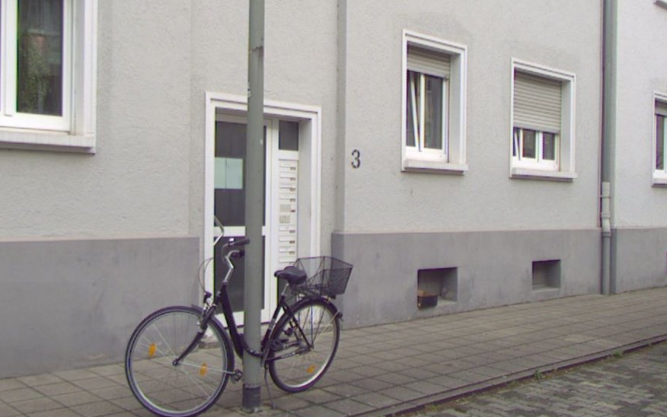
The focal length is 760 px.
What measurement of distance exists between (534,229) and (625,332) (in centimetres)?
248

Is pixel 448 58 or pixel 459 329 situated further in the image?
pixel 448 58

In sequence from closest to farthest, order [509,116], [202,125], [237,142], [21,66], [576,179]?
[21,66] → [202,125] → [237,142] → [509,116] → [576,179]

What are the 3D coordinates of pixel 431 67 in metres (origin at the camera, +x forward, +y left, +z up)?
(9.63, -1.21, 1.71)

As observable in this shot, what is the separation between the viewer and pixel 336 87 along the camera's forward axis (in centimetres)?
838

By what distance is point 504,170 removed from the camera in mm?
10594

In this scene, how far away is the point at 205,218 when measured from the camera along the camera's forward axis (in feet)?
23.4

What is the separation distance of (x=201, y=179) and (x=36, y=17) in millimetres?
2009

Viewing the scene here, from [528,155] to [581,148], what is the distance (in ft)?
3.93

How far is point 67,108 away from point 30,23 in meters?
0.80

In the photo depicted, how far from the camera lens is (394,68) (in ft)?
29.1

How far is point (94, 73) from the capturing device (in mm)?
6103

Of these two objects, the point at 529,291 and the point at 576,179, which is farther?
the point at 576,179

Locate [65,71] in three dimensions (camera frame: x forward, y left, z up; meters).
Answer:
(6.03, 2.21, 1.08)

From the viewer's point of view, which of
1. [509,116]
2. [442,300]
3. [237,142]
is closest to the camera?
[237,142]

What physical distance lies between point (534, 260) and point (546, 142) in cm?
217

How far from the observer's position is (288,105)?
7863 mm

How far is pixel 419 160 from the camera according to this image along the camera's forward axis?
9120 mm

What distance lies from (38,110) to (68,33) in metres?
0.71

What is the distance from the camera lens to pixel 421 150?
9.60 metres

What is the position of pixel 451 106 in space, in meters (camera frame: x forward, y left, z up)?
(9.98, -1.50, 1.27)

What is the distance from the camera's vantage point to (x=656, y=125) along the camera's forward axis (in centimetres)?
1602

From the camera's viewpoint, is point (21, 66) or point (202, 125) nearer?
point (21, 66)
